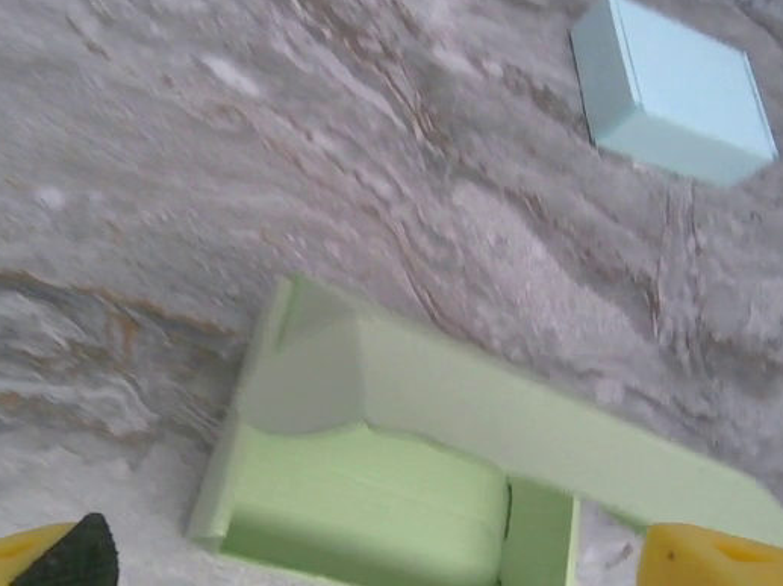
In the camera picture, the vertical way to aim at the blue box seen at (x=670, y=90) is up.
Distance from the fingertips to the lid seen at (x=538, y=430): 59 mm.
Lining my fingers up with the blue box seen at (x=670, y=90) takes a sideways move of 208 mm to the right.
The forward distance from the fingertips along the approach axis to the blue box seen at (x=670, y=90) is 377 mm.
